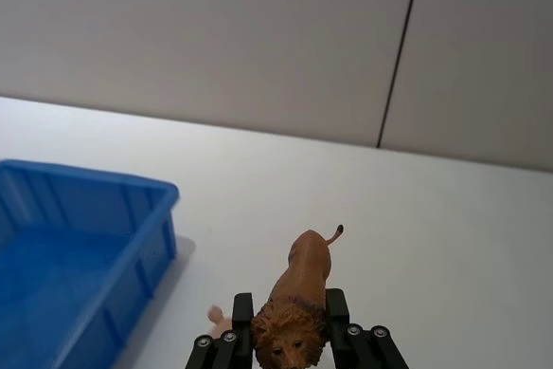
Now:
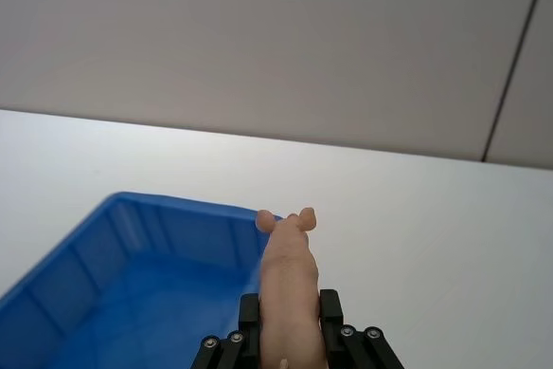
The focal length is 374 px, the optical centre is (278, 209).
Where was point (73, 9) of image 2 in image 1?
out of view
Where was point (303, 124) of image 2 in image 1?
[214, 108]
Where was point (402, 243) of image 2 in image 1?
[297, 215]
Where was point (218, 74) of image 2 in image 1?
[127, 54]
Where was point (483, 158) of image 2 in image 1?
[378, 145]
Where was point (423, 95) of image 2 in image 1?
[323, 83]
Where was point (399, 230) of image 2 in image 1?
[295, 204]
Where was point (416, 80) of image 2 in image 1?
[316, 68]
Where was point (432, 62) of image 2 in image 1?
[329, 52]
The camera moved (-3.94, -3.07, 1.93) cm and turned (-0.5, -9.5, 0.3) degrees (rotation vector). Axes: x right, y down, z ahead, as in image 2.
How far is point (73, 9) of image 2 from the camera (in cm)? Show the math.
Match in image 1: out of view, so can't triangulate
Depth by eye ≈ 53.7 cm
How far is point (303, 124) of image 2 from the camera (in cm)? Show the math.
Match in image 1: (214, 108)
Lens distortion: small
Without the rotation = (214, 108) rotated by (0.5, 9.5, -0.3) degrees = (276, 106)
Shift in x = 276 − 303 = -27 px
Pixels from centre = 276 − 278 = -2 px
Depth = (focal length × move right − pixels from centre × move ahead) / shift = (374 × (-3.94) − (-2) × 1.93) / (-27) = (-1473.56 − (-3.86)) / (-27) = -1469.7 / (-27) = 54.4 cm
